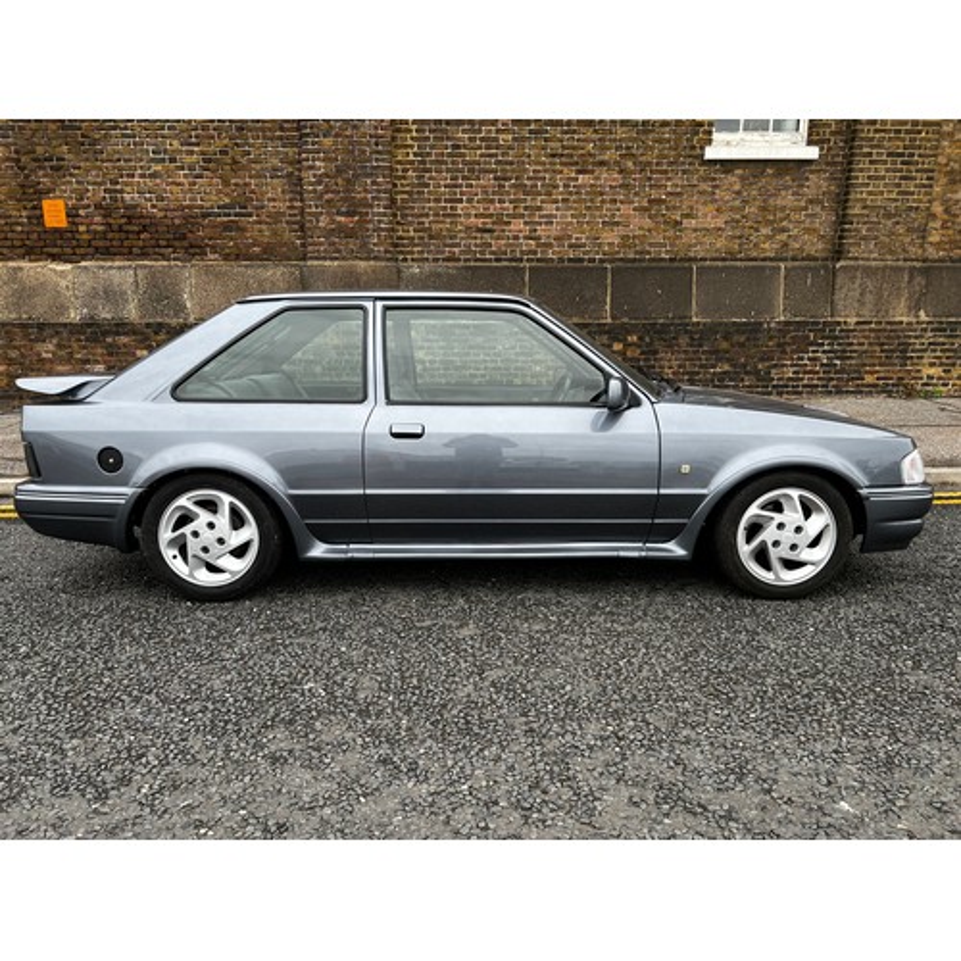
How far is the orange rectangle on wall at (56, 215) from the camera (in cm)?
857.4
